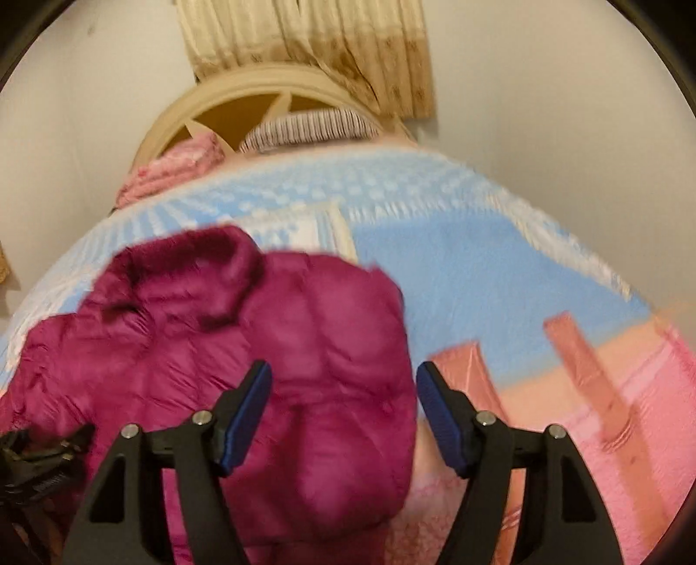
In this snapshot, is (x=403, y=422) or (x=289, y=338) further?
(x=289, y=338)

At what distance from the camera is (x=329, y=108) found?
1211 mm

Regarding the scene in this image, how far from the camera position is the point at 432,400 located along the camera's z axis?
8.8cm

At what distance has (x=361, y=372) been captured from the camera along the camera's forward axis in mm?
150

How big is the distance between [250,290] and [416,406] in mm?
168

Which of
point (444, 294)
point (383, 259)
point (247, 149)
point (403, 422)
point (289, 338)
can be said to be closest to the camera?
point (403, 422)

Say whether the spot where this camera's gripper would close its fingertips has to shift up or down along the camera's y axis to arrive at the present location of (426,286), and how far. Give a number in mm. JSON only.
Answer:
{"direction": "up", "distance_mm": 46}

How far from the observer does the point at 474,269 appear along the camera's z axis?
257 millimetres

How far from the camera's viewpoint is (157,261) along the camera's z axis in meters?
0.280

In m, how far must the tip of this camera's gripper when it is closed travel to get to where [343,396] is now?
0.022

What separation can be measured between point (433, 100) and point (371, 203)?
1401mm

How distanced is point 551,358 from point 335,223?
1.043ft

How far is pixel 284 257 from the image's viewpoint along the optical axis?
0.269 m

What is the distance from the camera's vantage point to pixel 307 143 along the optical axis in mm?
1052

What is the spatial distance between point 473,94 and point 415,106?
45.2 centimetres

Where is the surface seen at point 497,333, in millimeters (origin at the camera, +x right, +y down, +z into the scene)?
(130, 30, 190)

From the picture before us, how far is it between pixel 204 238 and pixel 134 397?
0.185m

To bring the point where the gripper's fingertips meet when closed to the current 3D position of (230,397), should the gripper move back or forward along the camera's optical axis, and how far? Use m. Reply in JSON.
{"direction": "back", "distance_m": 0.046}

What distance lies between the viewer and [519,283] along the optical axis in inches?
9.17

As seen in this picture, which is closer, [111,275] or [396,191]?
[111,275]

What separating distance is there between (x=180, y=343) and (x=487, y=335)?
25.2 cm

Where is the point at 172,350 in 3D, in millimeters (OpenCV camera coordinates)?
(-129, 42, 175)

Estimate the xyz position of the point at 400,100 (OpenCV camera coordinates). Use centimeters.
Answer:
(34.1, -109.5, 116.9)

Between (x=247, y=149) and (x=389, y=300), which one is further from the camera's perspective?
(x=247, y=149)

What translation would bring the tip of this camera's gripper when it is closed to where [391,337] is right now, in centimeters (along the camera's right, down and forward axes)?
(3.0, -1.1, 2.9)

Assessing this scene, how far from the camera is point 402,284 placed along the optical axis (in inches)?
9.93

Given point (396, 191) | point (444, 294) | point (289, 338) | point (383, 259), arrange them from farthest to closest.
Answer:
point (396, 191), point (383, 259), point (444, 294), point (289, 338)
